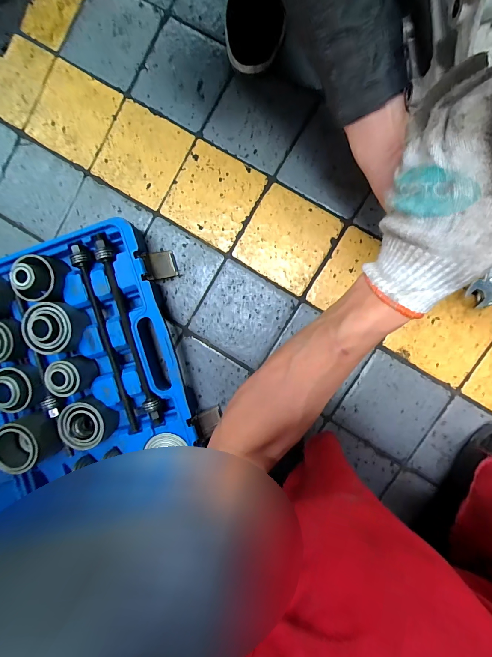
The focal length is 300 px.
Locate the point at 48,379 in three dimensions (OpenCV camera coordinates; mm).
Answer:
(-342, 88, 515)

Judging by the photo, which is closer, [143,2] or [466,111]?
[466,111]

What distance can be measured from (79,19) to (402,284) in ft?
2.375

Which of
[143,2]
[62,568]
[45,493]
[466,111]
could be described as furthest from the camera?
[143,2]

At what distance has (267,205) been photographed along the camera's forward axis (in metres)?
0.528

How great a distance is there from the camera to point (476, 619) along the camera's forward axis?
135mm

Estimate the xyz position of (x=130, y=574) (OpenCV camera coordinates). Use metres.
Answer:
(-0.206, 0.438, 0.529)

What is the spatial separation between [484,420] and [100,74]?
2.990 feet

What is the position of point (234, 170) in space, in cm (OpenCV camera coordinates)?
(-2.0, -28.0, 52.7)

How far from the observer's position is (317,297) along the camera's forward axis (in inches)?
20.86

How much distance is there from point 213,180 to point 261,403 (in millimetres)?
419

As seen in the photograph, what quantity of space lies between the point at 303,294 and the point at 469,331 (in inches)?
11.33

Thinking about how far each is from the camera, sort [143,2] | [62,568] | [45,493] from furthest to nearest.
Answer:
[143,2], [62,568], [45,493]

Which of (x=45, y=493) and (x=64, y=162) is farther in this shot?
(x=64, y=162)

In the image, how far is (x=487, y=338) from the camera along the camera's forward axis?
1.657 feet

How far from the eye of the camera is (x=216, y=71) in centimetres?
51.2

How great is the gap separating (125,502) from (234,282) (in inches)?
16.33

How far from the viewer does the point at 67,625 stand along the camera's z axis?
48.0 cm

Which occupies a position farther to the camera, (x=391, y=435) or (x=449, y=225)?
(x=391, y=435)

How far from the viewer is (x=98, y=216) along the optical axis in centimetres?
55.4

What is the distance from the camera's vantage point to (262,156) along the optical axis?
51.9cm

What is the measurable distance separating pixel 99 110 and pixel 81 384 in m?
0.498

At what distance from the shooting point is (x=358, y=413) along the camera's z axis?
536 mm
